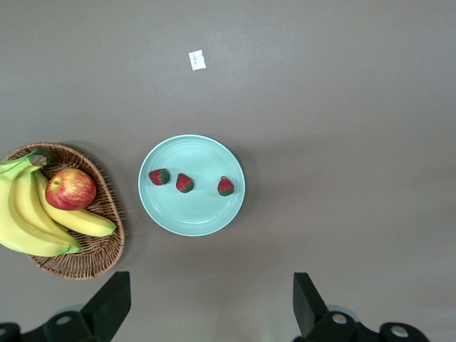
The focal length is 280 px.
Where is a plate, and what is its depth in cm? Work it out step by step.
Pixel: (193, 214)
Opposite edges: (138, 185), (245, 185)
Size in the image = 245 - 138 = 107 px
Actual size ≈ 19.8 cm
Distance from the camera = focal length · actual size / size in the image = 280 · 19.8 / 107 = 51.8 cm
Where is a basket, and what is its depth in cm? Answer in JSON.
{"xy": [85, 259], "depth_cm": 56.2}
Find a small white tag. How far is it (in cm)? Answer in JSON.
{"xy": [197, 60], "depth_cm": 47.7}
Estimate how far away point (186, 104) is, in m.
0.50
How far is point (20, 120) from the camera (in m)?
0.50
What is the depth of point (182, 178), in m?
0.51
